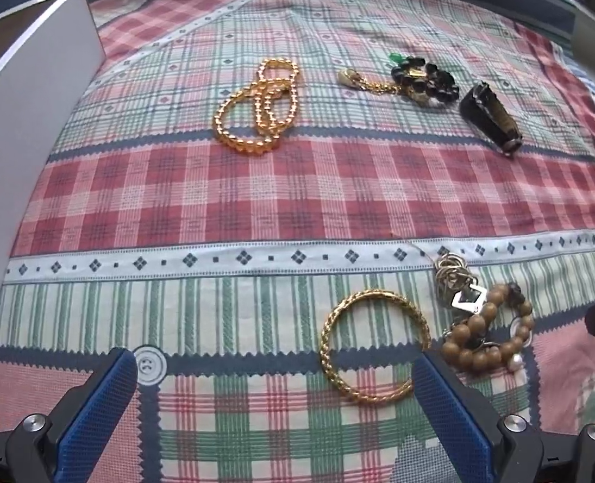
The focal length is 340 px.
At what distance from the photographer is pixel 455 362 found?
0.177m

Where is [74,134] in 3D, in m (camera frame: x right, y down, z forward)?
(-0.189, -0.095, 0.232)

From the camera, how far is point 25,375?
5.82 inches

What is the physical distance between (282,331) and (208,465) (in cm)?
8.6

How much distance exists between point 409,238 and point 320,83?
15.7 cm

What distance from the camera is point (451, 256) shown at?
206 mm

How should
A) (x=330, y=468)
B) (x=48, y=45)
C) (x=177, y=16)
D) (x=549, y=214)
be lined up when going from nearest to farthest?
1. (x=330, y=468)
2. (x=48, y=45)
3. (x=549, y=214)
4. (x=177, y=16)

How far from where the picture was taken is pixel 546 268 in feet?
0.696

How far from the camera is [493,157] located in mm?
252

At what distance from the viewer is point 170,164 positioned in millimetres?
222

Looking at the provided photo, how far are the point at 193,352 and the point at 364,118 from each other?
213mm

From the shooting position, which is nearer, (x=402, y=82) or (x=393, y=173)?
(x=393, y=173)

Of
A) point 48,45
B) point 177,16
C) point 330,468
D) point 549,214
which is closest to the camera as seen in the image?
point 330,468

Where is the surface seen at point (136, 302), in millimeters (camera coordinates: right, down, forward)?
(-94, 35, 179)

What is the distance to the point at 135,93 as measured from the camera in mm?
255

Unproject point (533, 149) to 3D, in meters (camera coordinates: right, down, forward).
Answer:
(0.239, -0.094, 0.269)

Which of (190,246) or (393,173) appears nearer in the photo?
(190,246)

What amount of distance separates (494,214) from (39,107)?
371mm

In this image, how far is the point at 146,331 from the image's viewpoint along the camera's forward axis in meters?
0.172

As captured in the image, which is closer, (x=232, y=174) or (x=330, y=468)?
(x=330, y=468)

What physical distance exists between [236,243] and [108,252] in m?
0.084

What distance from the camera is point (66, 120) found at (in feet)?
0.777

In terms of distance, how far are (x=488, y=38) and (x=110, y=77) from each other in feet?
1.641
